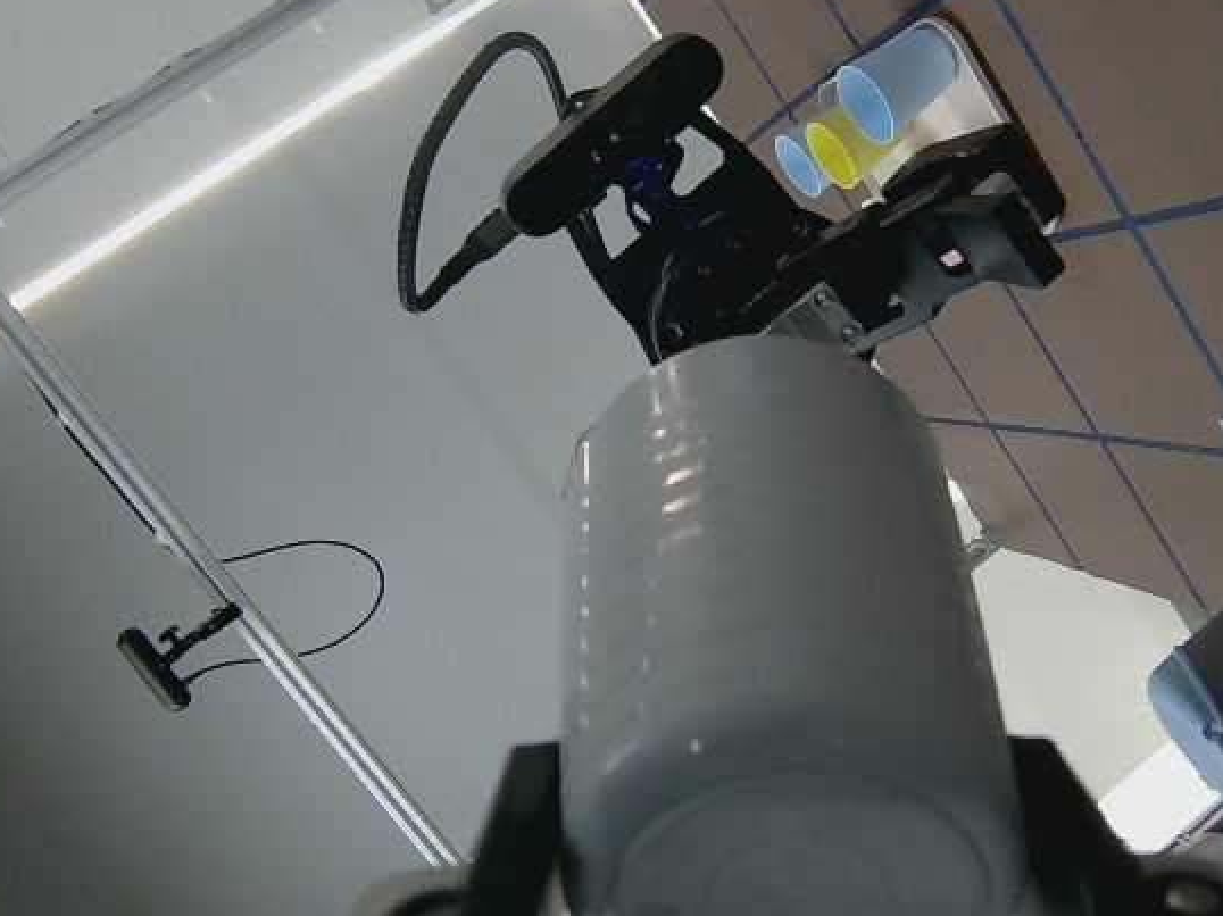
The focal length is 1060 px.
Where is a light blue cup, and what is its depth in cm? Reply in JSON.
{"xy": [892, 82], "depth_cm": 89.3}
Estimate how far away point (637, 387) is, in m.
0.184
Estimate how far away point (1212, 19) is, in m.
0.662
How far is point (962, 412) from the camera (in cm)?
141.5
